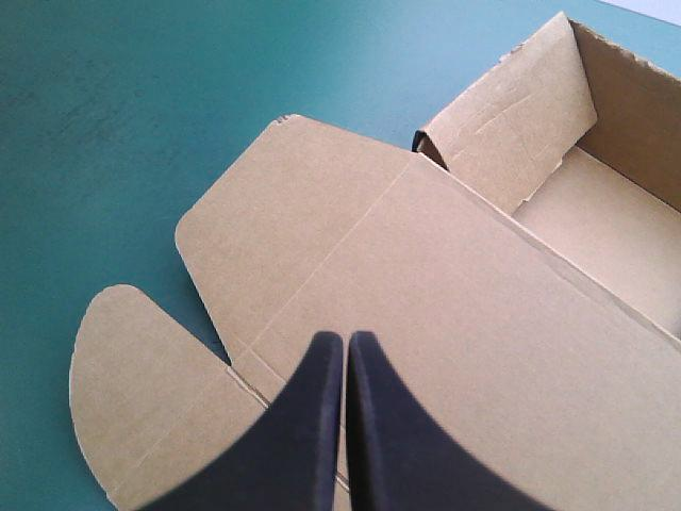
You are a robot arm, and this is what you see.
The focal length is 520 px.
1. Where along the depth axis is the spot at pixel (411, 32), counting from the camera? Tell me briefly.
From the viewpoint of this photo, the spot at pixel (411, 32) is 54.8 centimetres away.
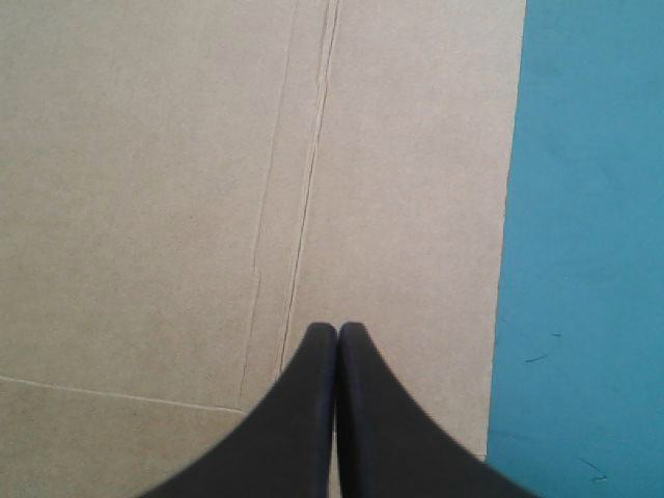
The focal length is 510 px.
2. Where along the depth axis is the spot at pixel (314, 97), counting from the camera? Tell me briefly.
From the viewpoint of this photo, the spot at pixel (314, 97) is 26.8 centimetres away.
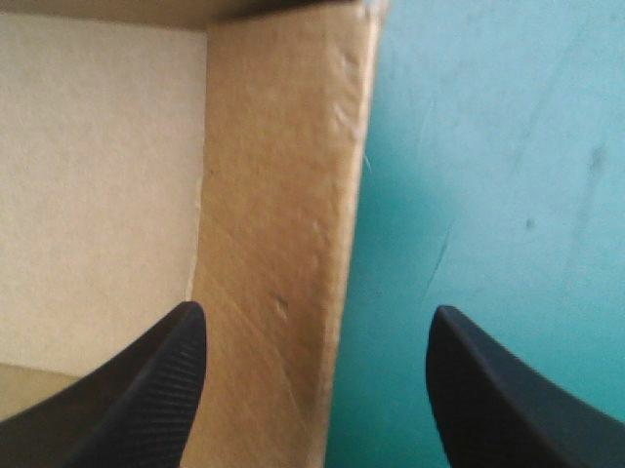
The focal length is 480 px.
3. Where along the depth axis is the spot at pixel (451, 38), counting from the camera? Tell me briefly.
From the viewpoint of this photo, the spot at pixel (451, 38) is 19.9 centimetres away.
